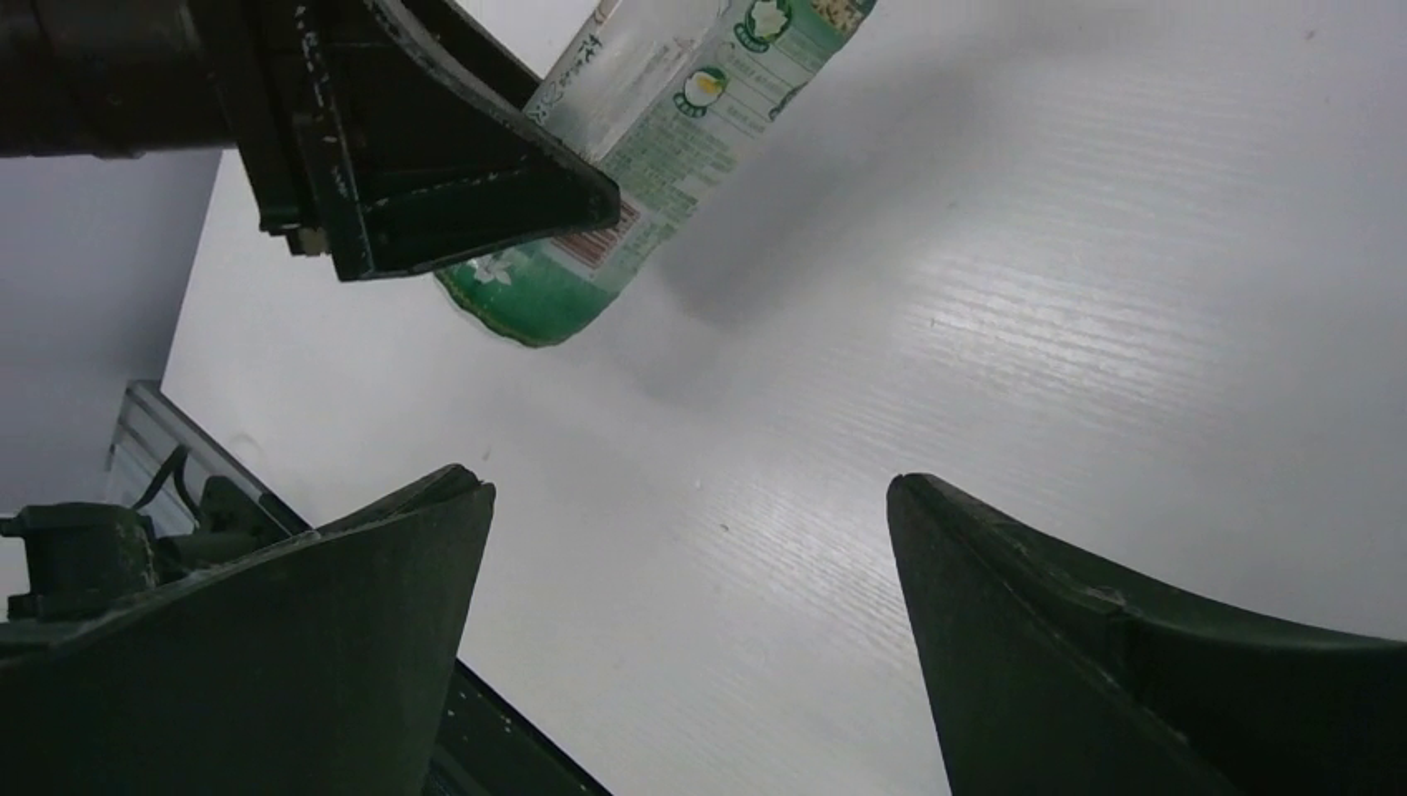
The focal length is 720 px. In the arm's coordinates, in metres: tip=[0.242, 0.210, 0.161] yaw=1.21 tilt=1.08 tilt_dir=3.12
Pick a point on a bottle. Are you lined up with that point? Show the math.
Bottle: pixel (681, 73)
Spot straight below the gripper: (905, 478)
Error right in the image ≈ -0.024 m
Error up in the image ≈ 0.115 m
Image right, in the arm's axes = (cos(yaw), sin(yaw)) = (cos(1.21), sin(1.21)) = (0.353, 0.936)
Image up, in the arm's axes = (-sin(yaw), cos(yaw)) = (-0.936, 0.353)
Move = error right × image right + error up × image up = -0.024 × (0.353, 0.936) + 0.115 × (-0.936, 0.353) = (-0.116, 0.018) m
Goal = tip + move = (0.242, 0.210) + (-0.116, 0.018) = (0.126, 0.228) m
Length of the move = √((-0.116)² + 0.018²) = 0.117 m
Lined up (within 0.02 m)? 0.117 ≥ 0.02, so no
